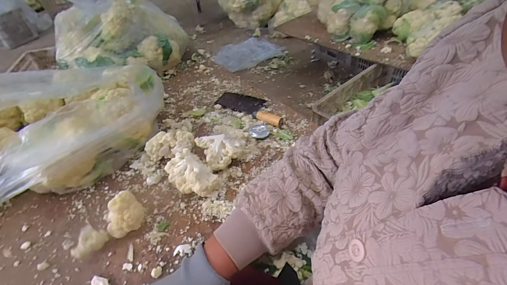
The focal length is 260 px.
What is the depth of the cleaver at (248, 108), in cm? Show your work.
Endpoints: (218, 98), (282, 121)
Physical size ≈ 23.2 cm
Apparent size = √((282 − 218)² + (121 − 98)²) = 68 px
Distance from the camera = focal length × physical size / apparent size = 260 × 23.2 / 68 = 88.7 cm
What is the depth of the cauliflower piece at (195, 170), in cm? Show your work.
Endpoints: (172, 158), (210, 194)
Physical size ≈ 12.9 cm
Apparent size = √((210 − 172)² + (194 − 158)²) = 52 px
Distance from the camera = focal length × physical size / apparent size = 260 × 12.9 / 52 = 64.5 cm
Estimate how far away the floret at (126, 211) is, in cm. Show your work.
Endpoints: (122, 190), (122, 237)
Physical size ≈ 10.1 cm
Apparent size = 237 − 190 = 47 px
Distance from the camera = focal length × physical size / apparent size = 260 × 10.1 / 47 = 55.9 cm
